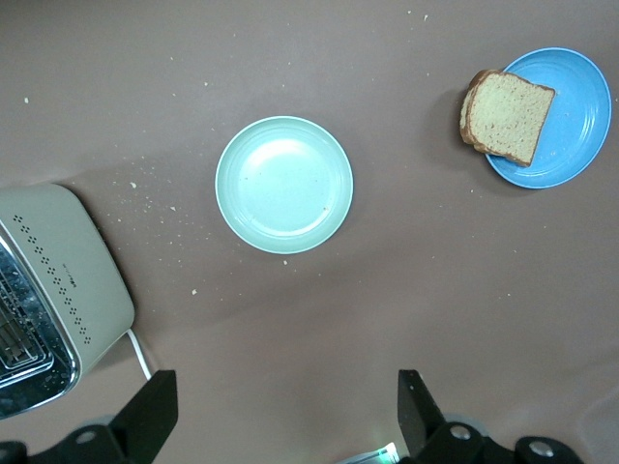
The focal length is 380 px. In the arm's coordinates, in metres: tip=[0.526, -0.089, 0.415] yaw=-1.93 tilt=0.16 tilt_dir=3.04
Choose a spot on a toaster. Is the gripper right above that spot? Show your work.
Toaster: pixel (65, 302)
Going straight down, the gripper lands at: (294, 212)
Gap right in the image ≈ -0.264 m
Gap up in the image ≈ -0.068 m
Image right, in the arm's axes = (cos(yaw), sin(yaw)) = (cos(-1.93), sin(-1.93)) = (-0.352, -0.936)
Image up, in the arm's axes = (-sin(yaw), cos(yaw)) = (0.936, -0.352)
Move = gap right × image right + gap up × image up = -0.264 × (-0.352, -0.936) + (-0.068) × (0.936, -0.352) = (0.029, 0.271) m
New position = tip + move = (0.526, -0.089) + (0.029, 0.271) = (0.555, 0.182) m
Length of the move = √(0.029² + 0.271²) = 0.273 m
Lined up (within 0.02 m)? 0.273 ≥ 0.02, so no
